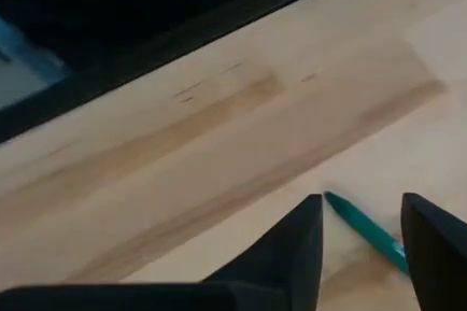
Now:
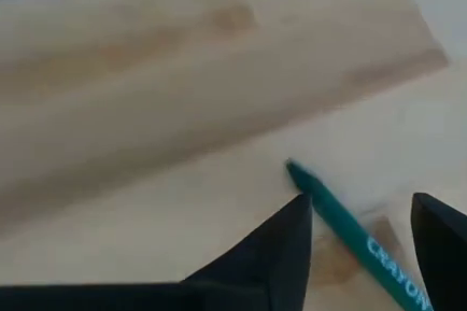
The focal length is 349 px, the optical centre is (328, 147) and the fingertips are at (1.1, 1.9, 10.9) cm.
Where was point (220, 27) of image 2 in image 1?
[257, 95]
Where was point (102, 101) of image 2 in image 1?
[177, 169]
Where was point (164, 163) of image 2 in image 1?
[228, 209]
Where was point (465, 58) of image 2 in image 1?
[458, 83]
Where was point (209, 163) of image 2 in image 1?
[263, 203]
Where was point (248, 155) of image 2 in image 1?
[293, 192]
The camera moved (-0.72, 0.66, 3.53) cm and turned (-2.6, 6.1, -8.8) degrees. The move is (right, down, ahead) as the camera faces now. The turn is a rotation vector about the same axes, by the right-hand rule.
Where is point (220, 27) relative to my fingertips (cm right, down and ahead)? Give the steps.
Match in image 1: (257, 95)
Lens distortion: small
Corrected for the turn = (257, 95) rotated by (2.6, -6.1, 8.8) degrees = (227, 64)
Shift in y = 64 - 27 = 37 px
Pixels from centre = 64 - 147 = -83 px
Depth = (focal length · move down - pixels from centre · move ahead) / shift = (349 · 0.66 - (-83) · 3.53) / 37 = (230.34 - (-292.99)) / 37 = 523.33 / 37 = 14.1 cm
Right of the camera = (x - centre x) · depth / focal length = (220 - 328) · 14.1 / 349 = -4.4 cm
Down from the camera = (y - centre y) · depth / focal length = (27 - 147) · 14.1 / 349 = -4.8 cm
From the fingertips = (right, down, depth) - fingertips = (-4.4, -4.8, 14.1) - (1.1, 1.9, 10.9) = (-5.5, -6.7, 3.2) cm
Would the fingertips close on that exact spot? no
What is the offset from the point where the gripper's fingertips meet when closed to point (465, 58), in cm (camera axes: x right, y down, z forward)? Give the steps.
Match in image 1: (458, 83)
Lens distortion: small
Corrected for the turn = (458, 83) rotated by (2.6, -6.1, 8.8) degrees = (427, 86)
Shift in x = 427 - 465 = -38 px
Pixels from centre = 427 - 328 = 99 px
Depth = (focal length · move right - pixels from centre · move ahead) / shift = (349 · (-0.72) - 99 · 3.53) / (-38) = (-251.28 - 349.47) / (-38) = -600.75 / (-38) = 15.8 cm
Right of the camera = (x - centre x) · depth / focal length = (465 - 328) · 15.8 / 349 = 6.2 cm
Down from the camera = (y - centre y) · depth / focal length = (58 - 147) · 15.8 / 349 = -4.0 cm
From the fingertips = (right, down, depth) - fingertips = (6.2, -4.0, 15.8) - (1.1, 1.9, 10.9) = (5.1, -5.9, 4.9) cm
Would the fingertips close on that exact spot? no
